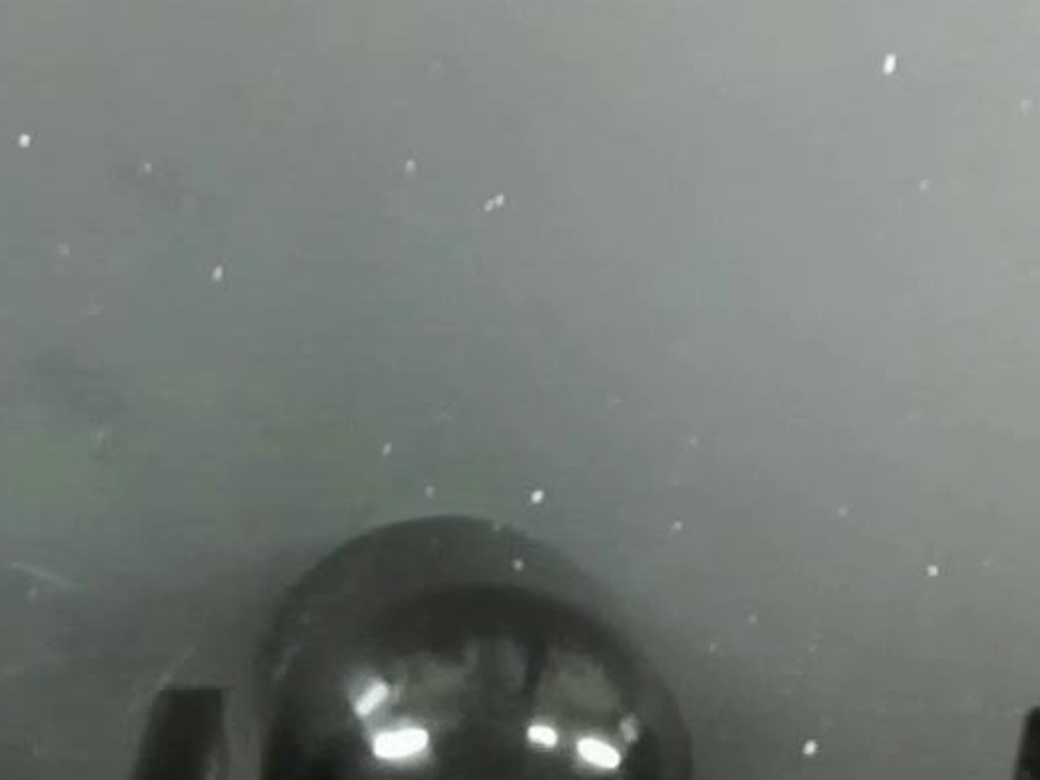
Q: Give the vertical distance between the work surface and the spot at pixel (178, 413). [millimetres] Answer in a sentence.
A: Measured up from the work surface, the spot at pixel (178, 413) is at 0 mm.
